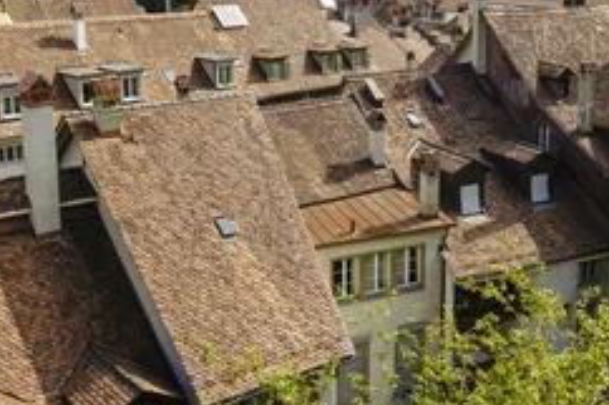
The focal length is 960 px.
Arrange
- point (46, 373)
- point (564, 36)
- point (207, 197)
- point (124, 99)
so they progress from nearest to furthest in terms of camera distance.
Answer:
point (46, 373)
point (207, 197)
point (564, 36)
point (124, 99)

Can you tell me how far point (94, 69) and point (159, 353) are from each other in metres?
26.8

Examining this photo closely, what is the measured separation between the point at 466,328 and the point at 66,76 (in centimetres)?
2461

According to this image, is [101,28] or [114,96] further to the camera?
[101,28]

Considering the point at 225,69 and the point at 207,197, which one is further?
the point at 225,69

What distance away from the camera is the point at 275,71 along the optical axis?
5069cm

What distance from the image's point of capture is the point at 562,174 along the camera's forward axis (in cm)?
3114

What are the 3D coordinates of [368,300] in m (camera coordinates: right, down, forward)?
(1.75, 2.62, 26.15)

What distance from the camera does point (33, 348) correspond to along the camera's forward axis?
20130 mm

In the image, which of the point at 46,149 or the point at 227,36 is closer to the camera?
the point at 46,149

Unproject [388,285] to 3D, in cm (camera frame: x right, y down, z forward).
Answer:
(233, 225, 2652)

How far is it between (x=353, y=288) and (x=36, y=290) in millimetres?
8614

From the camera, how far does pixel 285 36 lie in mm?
53878

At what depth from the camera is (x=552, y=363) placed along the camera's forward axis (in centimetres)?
1164

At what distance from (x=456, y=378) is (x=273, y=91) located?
37919mm

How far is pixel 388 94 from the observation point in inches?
1294

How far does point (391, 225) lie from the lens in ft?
85.2

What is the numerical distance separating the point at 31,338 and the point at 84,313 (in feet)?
4.27

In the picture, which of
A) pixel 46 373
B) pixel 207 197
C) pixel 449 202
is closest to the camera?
pixel 46 373

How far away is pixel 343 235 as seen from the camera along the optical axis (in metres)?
25.4

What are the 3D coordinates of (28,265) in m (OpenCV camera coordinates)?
(-5.99, 1.33, 21.57)

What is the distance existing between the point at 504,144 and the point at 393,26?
45.2m

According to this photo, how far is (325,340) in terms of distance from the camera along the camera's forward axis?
21935 millimetres
